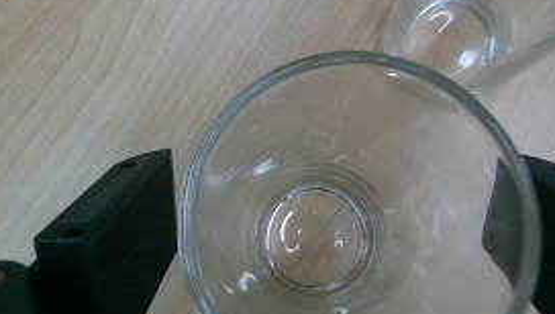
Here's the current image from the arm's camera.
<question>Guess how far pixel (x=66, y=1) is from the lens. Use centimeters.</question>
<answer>roughly 20.3 centimetres</answer>
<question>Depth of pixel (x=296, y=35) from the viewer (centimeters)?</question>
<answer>roughly 19.8 centimetres</answer>
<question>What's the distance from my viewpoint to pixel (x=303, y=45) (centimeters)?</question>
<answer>roughly 19.8 centimetres</answer>
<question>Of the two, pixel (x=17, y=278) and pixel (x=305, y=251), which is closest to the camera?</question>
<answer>pixel (x=17, y=278)</answer>
